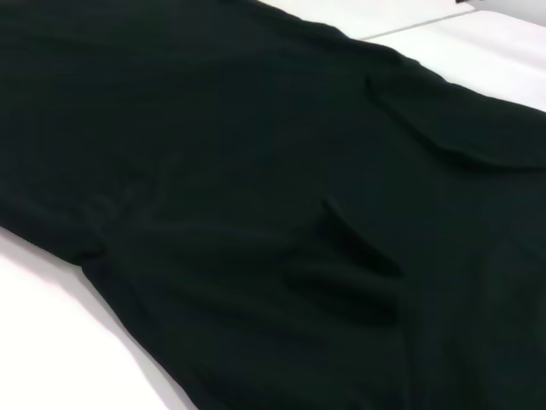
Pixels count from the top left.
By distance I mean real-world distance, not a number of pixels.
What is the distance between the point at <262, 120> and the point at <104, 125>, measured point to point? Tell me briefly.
Roughly 13 cm.
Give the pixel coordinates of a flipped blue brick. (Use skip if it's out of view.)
skip
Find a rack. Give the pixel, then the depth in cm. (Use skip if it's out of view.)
skip
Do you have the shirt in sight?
yes
